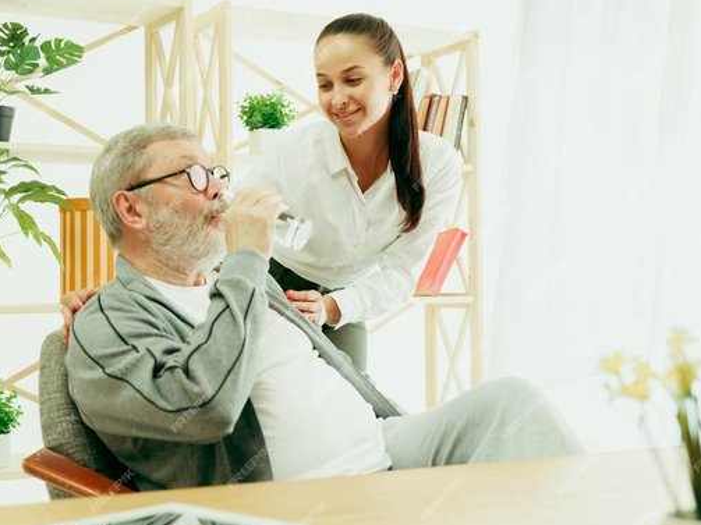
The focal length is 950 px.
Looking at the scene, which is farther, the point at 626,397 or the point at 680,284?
the point at 680,284

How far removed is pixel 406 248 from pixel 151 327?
1012 mm

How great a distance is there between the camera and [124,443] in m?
1.50

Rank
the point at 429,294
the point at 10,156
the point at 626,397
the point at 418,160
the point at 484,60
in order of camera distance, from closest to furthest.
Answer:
1. the point at 626,397
2. the point at 418,160
3. the point at 10,156
4. the point at 429,294
5. the point at 484,60

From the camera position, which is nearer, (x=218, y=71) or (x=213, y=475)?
(x=213, y=475)

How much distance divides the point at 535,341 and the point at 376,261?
154cm

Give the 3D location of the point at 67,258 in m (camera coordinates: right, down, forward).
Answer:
(-0.81, -0.01, 2.70)

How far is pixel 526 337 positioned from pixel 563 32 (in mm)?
1227

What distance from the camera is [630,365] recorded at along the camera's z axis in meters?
0.68

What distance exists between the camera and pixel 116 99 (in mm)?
3208

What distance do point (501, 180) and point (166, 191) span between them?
2.44 metres

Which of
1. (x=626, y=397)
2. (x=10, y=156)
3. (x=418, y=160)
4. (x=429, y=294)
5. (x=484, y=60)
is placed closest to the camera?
(x=626, y=397)

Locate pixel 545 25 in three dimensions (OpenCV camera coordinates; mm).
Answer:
(788, -957, 3805)

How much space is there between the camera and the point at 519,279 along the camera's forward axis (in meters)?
3.86

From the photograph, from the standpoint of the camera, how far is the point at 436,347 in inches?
146

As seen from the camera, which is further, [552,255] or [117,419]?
[552,255]

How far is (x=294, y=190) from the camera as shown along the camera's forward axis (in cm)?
231

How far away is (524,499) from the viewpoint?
1019 millimetres

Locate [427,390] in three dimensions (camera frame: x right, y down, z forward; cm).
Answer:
(29, 49, 364)

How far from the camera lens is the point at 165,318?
62.8 inches

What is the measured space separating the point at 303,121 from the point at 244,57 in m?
0.32

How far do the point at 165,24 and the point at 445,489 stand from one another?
232 centimetres

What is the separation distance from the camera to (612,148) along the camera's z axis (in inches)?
136
